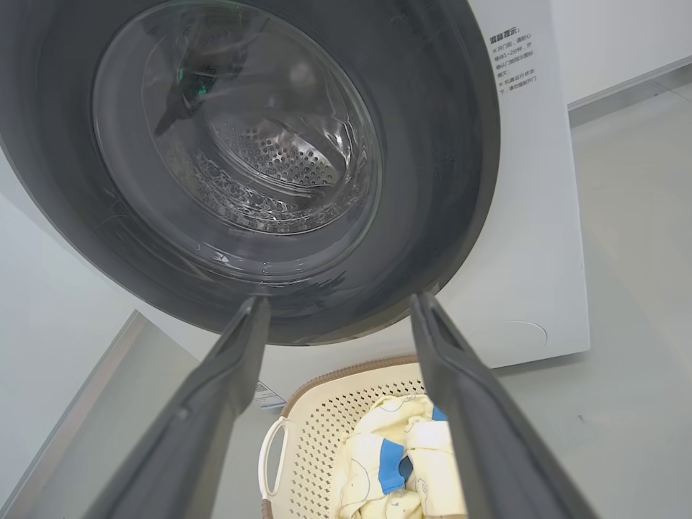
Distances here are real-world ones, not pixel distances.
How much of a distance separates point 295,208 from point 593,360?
471 mm

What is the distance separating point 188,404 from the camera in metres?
0.070

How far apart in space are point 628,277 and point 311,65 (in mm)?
589

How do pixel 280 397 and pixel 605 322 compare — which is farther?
pixel 280 397

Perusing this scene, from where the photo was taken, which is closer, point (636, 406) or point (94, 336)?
point (636, 406)

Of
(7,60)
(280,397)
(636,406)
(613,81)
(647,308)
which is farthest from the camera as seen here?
(613,81)

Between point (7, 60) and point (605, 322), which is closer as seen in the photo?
point (7, 60)

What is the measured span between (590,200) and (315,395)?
0.663 metres

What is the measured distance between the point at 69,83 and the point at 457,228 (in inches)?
14.88

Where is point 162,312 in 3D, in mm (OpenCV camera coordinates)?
(-269, 77, 518)

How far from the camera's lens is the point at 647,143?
763 millimetres

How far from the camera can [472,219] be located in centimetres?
31.7

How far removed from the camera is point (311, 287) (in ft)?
1.391

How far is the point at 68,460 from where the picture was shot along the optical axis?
2.967 ft

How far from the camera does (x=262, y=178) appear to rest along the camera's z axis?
1.339ft

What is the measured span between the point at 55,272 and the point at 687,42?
1.757 meters

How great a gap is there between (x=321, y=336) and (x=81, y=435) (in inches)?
37.05

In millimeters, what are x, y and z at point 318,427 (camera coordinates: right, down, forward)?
(-43, 261, 555)

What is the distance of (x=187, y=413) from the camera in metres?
0.068

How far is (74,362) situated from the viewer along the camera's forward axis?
3.408ft

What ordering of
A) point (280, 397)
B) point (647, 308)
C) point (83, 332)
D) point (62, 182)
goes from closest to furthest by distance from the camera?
point (62, 182) < point (647, 308) < point (280, 397) < point (83, 332)

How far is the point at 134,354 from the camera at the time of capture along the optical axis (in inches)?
44.95

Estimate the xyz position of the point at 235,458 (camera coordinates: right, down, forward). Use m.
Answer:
(-0.209, 0.374, 0.667)
